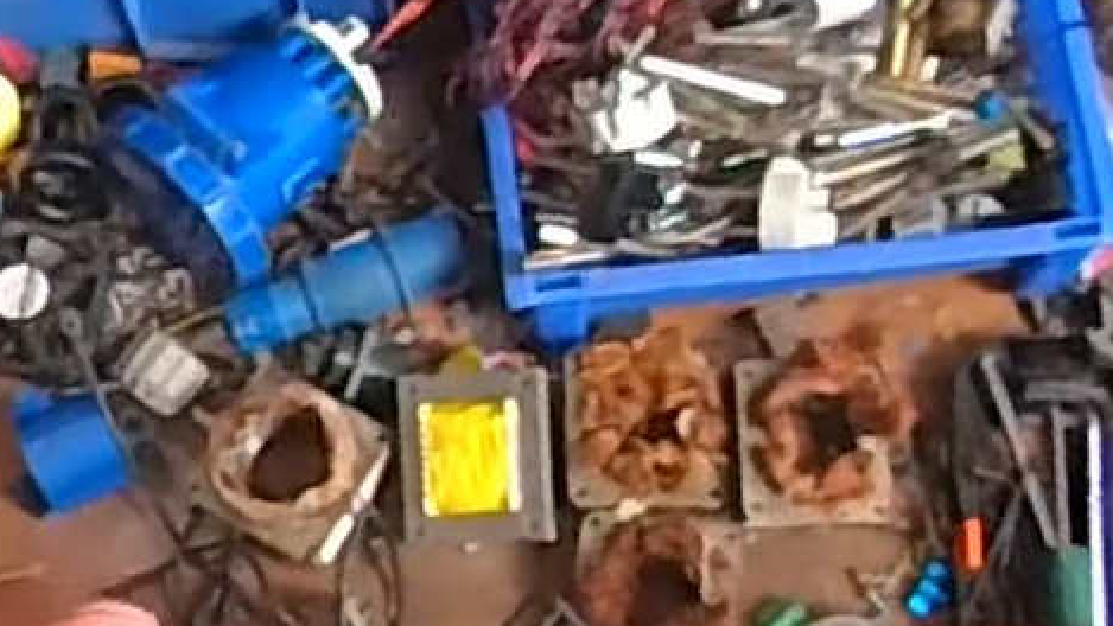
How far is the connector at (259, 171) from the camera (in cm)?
88.7
